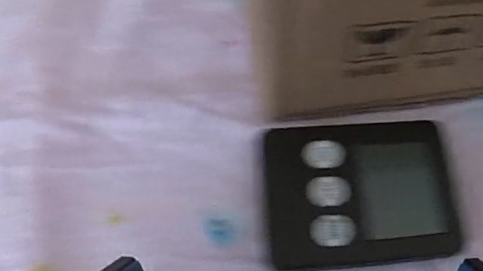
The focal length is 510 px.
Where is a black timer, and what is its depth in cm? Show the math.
Position in the image: (349, 194)
Edges: (265, 201), (450, 185)
Apparent size = sqrt((450 - 265)**2 + (201 - 185)**2) = 186 px
Physical size ~ 6.4 cm
Distance from the camera = focal length * physical size / apparent size = 510 * 6.4 / 186 = 17.5 cm
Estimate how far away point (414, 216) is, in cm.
16.7
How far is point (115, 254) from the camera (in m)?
0.161
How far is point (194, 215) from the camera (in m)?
0.171
